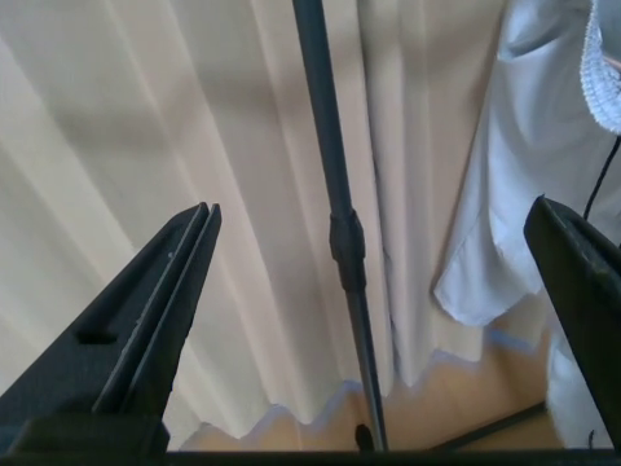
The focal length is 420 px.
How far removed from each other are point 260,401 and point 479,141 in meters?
0.774

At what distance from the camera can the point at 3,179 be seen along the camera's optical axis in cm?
54.9

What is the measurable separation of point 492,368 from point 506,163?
733 mm

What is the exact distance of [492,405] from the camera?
1.048 metres

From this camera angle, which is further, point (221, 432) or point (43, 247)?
point (221, 432)

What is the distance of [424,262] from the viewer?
822mm

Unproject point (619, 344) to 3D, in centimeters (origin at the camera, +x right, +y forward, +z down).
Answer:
(9.6, 12.2, 3.5)

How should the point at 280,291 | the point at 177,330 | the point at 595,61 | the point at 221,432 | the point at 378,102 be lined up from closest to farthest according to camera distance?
the point at 177,330 → the point at 595,61 → the point at 378,102 → the point at 280,291 → the point at 221,432

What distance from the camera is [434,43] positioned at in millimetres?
556

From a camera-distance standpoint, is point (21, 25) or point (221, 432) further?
point (221, 432)

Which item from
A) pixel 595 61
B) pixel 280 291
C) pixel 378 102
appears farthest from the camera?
pixel 280 291

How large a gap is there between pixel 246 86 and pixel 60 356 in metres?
0.494

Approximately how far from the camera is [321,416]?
43.63 inches

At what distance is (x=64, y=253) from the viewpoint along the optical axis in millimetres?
638

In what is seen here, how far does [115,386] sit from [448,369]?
116.8 centimetres

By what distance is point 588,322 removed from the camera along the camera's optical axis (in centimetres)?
13.8

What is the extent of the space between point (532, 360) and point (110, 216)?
109.9 centimetres

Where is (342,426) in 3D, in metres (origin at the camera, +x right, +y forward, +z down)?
(0.082, 1.077, 0.504)

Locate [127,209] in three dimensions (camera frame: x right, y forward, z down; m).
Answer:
(-0.265, 0.622, -0.035)

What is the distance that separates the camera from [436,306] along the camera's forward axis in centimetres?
92.6

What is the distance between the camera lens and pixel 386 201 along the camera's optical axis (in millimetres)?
727

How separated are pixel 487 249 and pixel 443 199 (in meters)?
0.125

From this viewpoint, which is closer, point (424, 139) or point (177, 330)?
point (177, 330)
